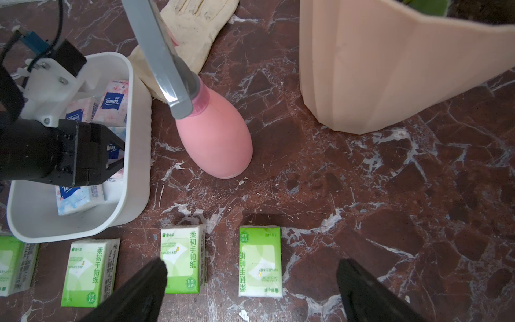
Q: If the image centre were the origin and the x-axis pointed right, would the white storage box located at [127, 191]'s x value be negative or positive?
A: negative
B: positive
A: A
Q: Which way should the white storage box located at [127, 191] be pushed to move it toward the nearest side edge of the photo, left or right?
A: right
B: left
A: B
